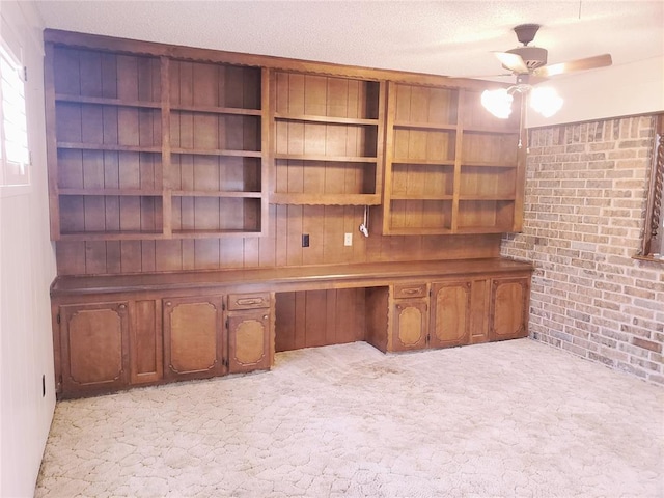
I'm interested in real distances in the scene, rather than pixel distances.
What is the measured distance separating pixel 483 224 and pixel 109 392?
12.4 feet

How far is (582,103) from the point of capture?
4.29 m

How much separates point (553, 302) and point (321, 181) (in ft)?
8.17

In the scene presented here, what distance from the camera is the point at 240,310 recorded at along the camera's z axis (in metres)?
3.73

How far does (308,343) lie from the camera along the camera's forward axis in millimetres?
4527

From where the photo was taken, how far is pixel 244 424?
3.05 meters

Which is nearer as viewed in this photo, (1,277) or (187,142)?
(1,277)

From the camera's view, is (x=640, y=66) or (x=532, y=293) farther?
(x=532, y=293)

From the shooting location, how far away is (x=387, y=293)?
4285 mm

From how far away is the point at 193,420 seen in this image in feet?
10.1

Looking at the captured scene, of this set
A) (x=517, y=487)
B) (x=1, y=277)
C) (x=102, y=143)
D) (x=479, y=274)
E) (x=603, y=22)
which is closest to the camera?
(x=1, y=277)

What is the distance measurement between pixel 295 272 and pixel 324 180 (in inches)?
35.3

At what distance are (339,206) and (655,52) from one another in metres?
2.70

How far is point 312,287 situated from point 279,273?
1.03ft

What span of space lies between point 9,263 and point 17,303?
22 cm

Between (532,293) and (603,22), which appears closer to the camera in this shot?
(603,22)

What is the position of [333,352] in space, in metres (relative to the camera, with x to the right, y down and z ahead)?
(0.01, 0.93, 4.41)

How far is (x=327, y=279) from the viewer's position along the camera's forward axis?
3.99 m

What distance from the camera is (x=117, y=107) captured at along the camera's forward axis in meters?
3.69

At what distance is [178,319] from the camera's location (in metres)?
3.57

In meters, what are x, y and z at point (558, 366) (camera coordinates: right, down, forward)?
(1.92, 1.00, 4.13)

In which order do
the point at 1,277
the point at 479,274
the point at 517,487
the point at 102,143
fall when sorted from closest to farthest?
1. the point at 1,277
2. the point at 517,487
3. the point at 102,143
4. the point at 479,274

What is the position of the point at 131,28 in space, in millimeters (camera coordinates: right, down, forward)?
(-1327, -1457, 3229)
